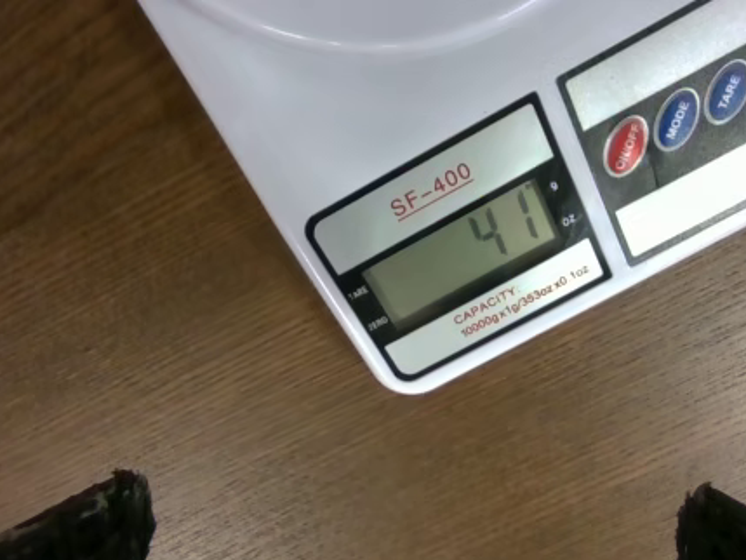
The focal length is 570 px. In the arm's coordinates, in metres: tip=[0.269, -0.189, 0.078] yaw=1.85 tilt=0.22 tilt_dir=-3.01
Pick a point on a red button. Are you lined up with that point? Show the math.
Red button: at (626, 141)
Spot straight below the gripper: (414, 370)
Error right in the image ≈ 0.055 m
Error up in the image ≈ 0.064 m
Image right, in the arm's axes = (cos(yaw), sin(yaw)) = (cos(1.85), sin(1.85)) = (-0.276, 0.961)
Image up, in the arm's axes = (-sin(yaw), cos(yaw)) = (-0.961, -0.276)
Move = error right × image right + error up × image up = 0.055 × (-0.276, 0.961) + 0.064 × (-0.961, -0.276) = (-0.077, 0.035) m
Goal = tip + move = (0.269, -0.189) + (-0.077, 0.035) = (0.192, -0.154) m
Length of the move = √((-0.077)² + 0.035²) = 0.085 m
Lined up (within 0.02 m)? 0.085 ≥ 0.02, so no
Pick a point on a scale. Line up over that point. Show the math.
Scale: at (503, 150)
Spot straight below the gripper: (414, 370)
Error right in the image ≈ 0.022 m
Error up in the image ≈ 0.062 m
Image right, in the arm's axes = (cos(yaw), sin(yaw)) = (cos(1.85), sin(1.85)) = (-0.276, 0.961)
Image up, in the arm's axes = (-sin(yaw), cos(yaw)) = (-0.961, -0.276)
Move = error right × image right + error up × image up = 0.022 × (-0.276, 0.961) + 0.062 × (-0.961, -0.276) = (-0.066, 0.004) m
Goal = tip + move = (0.269, -0.189) + (-0.066, 0.004) = (0.203, -0.185) m
Length of the move = √((-0.066)² + 0.004²) = 0.066 m
Lined up already (within 0.02 m)? 0.066 ≥ 0.02, so no
